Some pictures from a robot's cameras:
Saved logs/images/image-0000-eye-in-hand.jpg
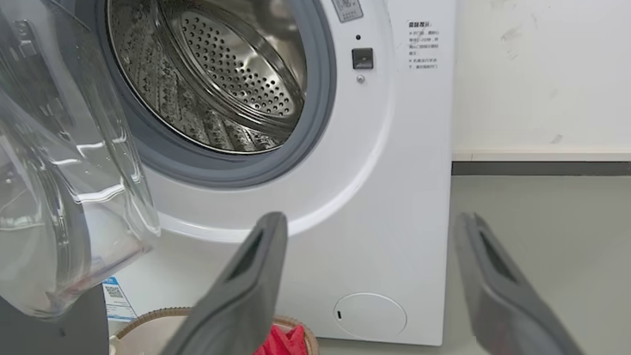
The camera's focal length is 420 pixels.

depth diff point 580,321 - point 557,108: -30.5 centimetres
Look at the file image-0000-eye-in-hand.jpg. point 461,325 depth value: 70.4 centimetres
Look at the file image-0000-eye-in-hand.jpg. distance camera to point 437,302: 59.2 centimetres
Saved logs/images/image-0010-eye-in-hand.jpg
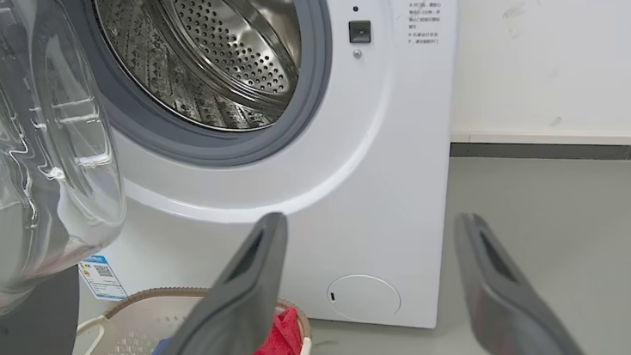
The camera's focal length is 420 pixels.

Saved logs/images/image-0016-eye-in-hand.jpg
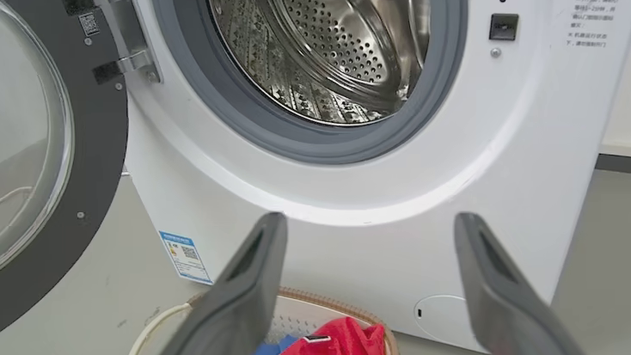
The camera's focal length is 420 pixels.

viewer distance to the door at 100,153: 52.0 centimetres
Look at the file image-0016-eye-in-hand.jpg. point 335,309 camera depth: 54.6 centimetres
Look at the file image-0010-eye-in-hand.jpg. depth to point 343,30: 44.7 centimetres
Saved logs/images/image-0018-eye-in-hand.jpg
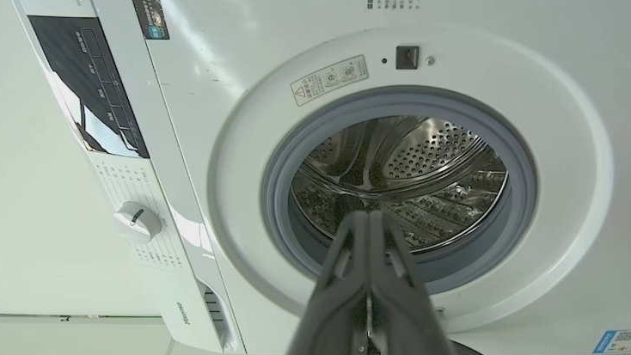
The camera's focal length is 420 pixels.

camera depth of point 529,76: 40.9 centimetres
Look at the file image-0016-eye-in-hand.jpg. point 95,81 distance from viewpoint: 50.1 centimetres
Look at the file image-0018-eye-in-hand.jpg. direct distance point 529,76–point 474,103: 6.0 centimetres
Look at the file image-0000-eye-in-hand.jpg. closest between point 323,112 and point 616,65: point 323,112
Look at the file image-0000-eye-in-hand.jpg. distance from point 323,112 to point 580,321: 57.9 centimetres
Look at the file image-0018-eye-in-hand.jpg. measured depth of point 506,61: 40.3 centimetres
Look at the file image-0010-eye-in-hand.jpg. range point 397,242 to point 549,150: 70.3 centimetres
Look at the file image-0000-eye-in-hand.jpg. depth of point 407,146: 48.0 centimetres
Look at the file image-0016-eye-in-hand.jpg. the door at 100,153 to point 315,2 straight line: 47.5 centimetres
